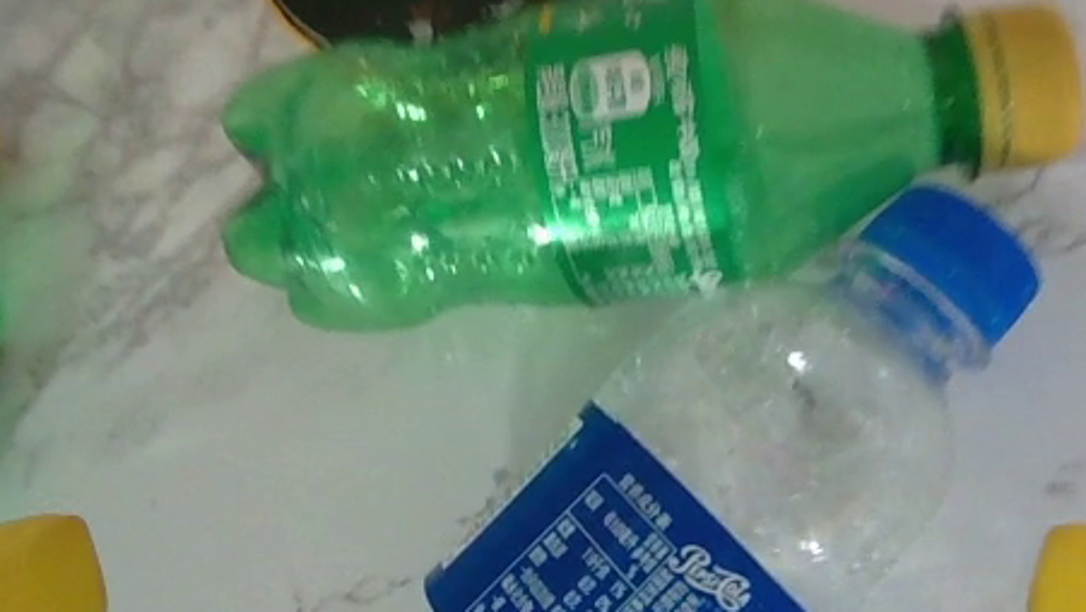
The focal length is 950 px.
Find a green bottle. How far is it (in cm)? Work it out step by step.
Pixel: (586, 174)
Edges: (260, 186), (1083, 87)
Span in pixels = sqrt((1083 - 260)^2 + (186 - 87)^2) = 829 px
Physical span: about 15.2 cm
Distance from the camera = focal length * physical span / span in pixels = 950 * 15.2 / 829 = 17.4 cm
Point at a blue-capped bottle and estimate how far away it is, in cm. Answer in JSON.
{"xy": [754, 499], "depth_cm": 14.6}
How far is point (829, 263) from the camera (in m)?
0.175
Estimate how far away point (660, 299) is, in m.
0.210
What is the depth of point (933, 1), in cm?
21.8
